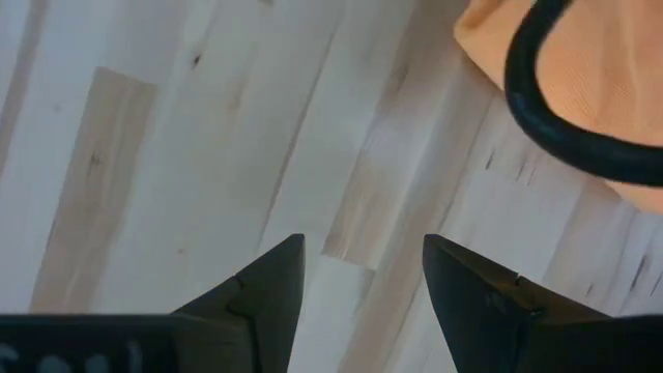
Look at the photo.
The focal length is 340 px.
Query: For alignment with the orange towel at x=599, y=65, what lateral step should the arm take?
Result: 167 millimetres right.
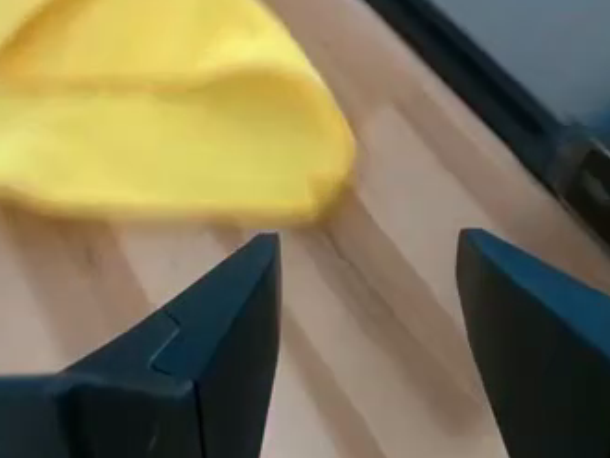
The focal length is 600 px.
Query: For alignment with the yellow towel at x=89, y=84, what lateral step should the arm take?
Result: 113 millimetres left.
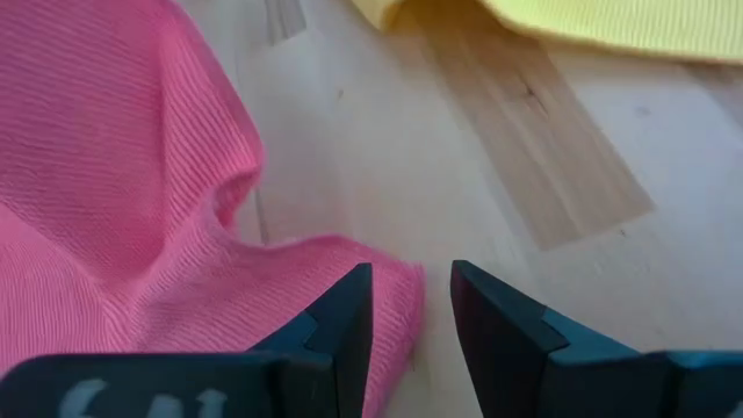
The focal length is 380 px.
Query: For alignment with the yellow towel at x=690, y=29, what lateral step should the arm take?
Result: 99 millimetres right.
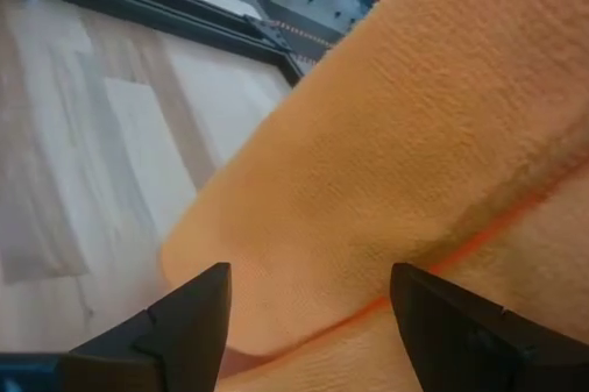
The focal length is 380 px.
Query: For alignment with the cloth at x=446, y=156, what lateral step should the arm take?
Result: 36 millimetres right.
